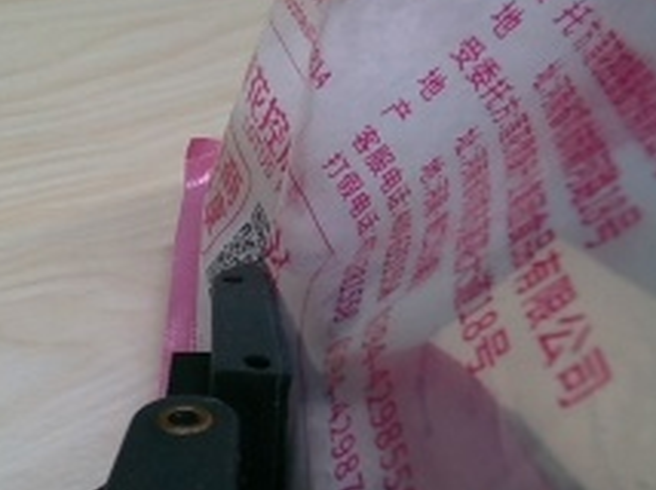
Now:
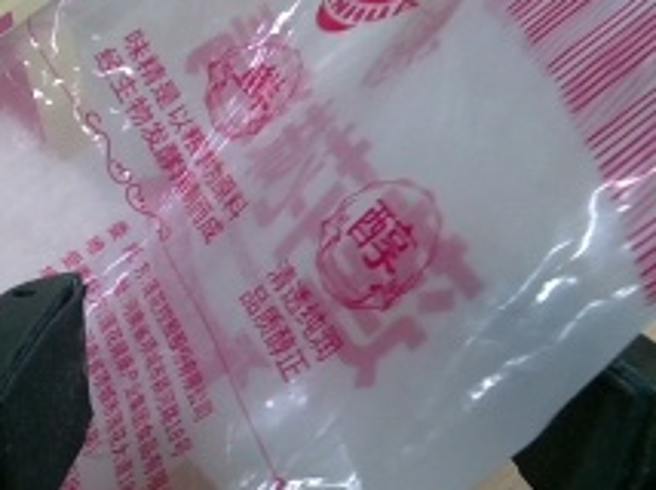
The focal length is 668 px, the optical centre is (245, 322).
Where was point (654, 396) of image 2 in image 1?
on the gripper
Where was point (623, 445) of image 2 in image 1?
on the gripper
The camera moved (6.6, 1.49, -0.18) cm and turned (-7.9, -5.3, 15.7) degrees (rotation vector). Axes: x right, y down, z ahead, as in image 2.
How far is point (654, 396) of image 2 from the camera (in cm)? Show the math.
In image 1: it moves with the camera, so can't triangulate
Depth: about 6.8 cm
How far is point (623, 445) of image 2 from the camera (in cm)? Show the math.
In image 1: it moves with the camera, so can't triangulate
Depth: about 7.1 cm
